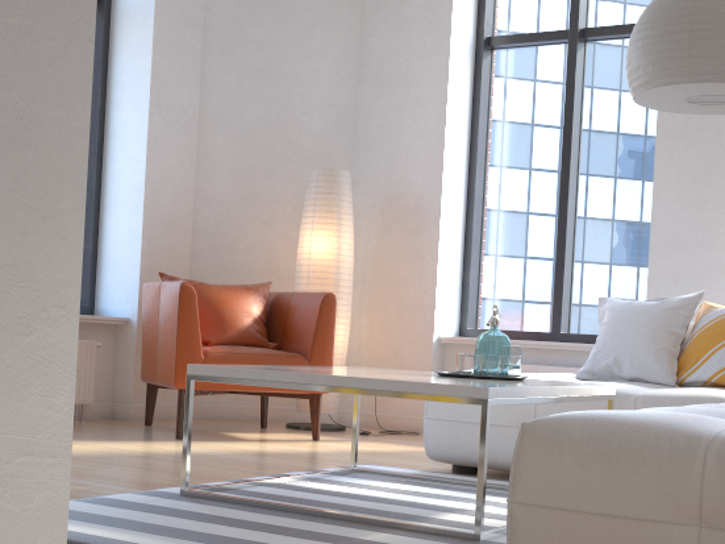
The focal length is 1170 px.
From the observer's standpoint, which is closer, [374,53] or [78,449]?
[78,449]

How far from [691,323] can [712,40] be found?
6.19 feet

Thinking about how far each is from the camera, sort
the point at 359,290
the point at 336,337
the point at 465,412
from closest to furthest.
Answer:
1. the point at 465,412
2. the point at 336,337
3. the point at 359,290

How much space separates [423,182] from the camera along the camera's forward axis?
23.6 ft

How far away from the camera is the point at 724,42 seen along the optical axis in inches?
151

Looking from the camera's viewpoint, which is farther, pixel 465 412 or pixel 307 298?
pixel 307 298

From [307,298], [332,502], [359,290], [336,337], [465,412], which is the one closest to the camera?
[332,502]

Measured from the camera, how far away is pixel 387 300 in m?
7.27

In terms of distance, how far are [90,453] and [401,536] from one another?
2.15m

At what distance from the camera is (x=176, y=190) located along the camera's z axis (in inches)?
279

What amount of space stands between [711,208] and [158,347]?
3.03 m

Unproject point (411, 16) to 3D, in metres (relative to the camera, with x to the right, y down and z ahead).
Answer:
(0.30, -1.58, 7.34)

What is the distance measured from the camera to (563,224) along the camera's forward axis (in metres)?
7.07

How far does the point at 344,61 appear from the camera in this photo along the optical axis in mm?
7487

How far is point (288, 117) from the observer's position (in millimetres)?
7388

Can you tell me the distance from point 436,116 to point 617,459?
16.5ft

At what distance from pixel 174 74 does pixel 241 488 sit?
3.63m

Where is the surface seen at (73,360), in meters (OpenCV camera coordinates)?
(-0.20, 0.06, 0.80)

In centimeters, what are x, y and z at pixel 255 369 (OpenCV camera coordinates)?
(-34, 31, 368)

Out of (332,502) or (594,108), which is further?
(594,108)

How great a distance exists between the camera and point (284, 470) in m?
4.75

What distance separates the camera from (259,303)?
21.2ft

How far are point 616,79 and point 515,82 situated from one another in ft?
2.17
